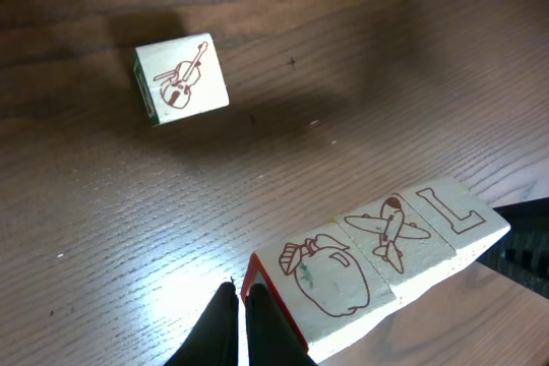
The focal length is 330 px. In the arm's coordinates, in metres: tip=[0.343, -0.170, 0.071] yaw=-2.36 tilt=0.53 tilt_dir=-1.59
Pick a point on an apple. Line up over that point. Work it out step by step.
Apple: pixel (328, 280)
Going straight down, the gripper lands at: (180, 235)
Offset right in the picture ≈ 0.020 m
Offset up in the picture ≈ 0.009 m (measured in the arm's xy plane; from this camera angle, the point appears below the landing spot)
Picture right, in the arm's axes = (cos(yaw), sin(yaw)) = (cos(-2.36), sin(-2.36)) = (-0.710, -0.704)
Picture up, in the arm's axes = (-sin(yaw), cos(yaw)) = (0.704, -0.710)
Move = offset right × picture right + offset up × picture up = 0.020 × (-0.710, -0.704) + 0.009 × (0.704, -0.710) = (-0.008, -0.020) m
Goal = tip + move = (0.343, -0.170) + (-0.008, -0.020) = (0.335, -0.190) m
Length of the move = √((-0.008)² + (-0.020)²) = 0.022 m
Already lined up (within 0.02 m)? 0.022 ≥ 0.02, so no
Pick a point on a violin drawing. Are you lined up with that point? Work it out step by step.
Violin drawing: pixel (182, 78)
Going straight down, the gripper lands at: (180, 235)
Offset right in the picture ≈ -0.006 m
Offset up in the picture ≈ 0.071 m
Picture right, in the arm's axes = (cos(yaw), sin(yaw)) = (cos(-2.36), sin(-2.36)) = (-0.710, -0.704)
Picture up, in the arm's axes = (-sin(yaw), cos(yaw)) = (0.704, -0.710)
Move = offset right × picture right + offset up × picture up = -0.006 × (-0.710, -0.704) + 0.071 × (0.704, -0.710) = (0.054, -0.046) m
Goal = tip + move = (0.343, -0.170) + (0.054, -0.046) = (0.397, -0.216) m
Length of the move = √(0.054² + (-0.046)²) = 0.071 m
Lined up (within 0.02 m)? 0.071 ≥ 0.02, so no
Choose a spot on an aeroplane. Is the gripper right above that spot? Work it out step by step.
Aeroplane: pixel (388, 233)
Going straight down, the gripper lands at: (180, 235)
Offset right in the picture ≈ 0.045 m
Offset up in the picture ≈ 0.019 m
Picture right, in the arm's axes = (cos(yaw), sin(yaw)) = (cos(-2.36), sin(-2.36)) = (-0.710, -0.704)
Picture up, in the arm's axes = (-sin(yaw), cos(yaw)) = (0.704, -0.710)
Move = offset right × picture right + offset up × picture up = 0.045 × (-0.710, -0.704) + 0.019 × (0.704, -0.710) = (-0.019, -0.045) m
Goal = tip + move = (0.343, -0.170) + (-0.019, -0.045) = (0.324, -0.215) m
Length of the move = √((-0.019)² + (-0.045)²) = 0.049 m
Lined up (within 0.02 m)? 0.049 ≥ 0.02, so no
